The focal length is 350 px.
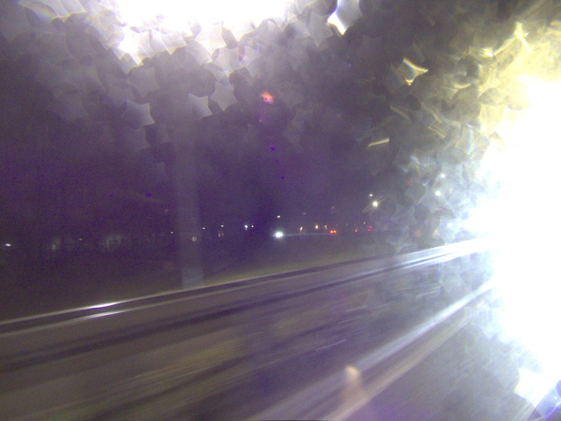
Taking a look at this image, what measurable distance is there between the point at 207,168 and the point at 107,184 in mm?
37077

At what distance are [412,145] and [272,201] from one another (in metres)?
46.0

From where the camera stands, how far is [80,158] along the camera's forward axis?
133ft

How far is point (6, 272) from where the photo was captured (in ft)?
112

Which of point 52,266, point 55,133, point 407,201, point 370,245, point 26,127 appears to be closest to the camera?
point 370,245

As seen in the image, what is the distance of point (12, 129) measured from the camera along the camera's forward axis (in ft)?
196

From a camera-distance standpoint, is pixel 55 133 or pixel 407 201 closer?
pixel 407 201

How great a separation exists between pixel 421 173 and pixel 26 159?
58256mm

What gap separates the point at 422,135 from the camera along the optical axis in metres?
32.2

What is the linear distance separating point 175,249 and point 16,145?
28328mm

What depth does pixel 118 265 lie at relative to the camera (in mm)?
39781

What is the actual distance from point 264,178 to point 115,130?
3046 centimetres

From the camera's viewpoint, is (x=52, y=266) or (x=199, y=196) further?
(x=199, y=196)

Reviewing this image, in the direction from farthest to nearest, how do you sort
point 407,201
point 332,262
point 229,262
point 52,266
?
point 52,266, point 407,201, point 229,262, point 332,262

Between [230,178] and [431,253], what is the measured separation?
61.1m

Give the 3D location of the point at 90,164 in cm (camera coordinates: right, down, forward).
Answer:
(-2370, -556, 4435)

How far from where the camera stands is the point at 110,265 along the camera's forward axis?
4105 cm

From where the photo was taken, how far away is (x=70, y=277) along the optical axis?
3116cm

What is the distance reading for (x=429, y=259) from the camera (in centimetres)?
581

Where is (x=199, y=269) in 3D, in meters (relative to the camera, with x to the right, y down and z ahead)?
(-5.17, 3.65, 22.62)

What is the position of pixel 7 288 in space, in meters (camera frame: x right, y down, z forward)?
(-20.06, 5.53, 26.29)

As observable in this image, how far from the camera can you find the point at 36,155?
53.7m

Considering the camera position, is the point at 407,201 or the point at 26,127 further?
the point at 26,127
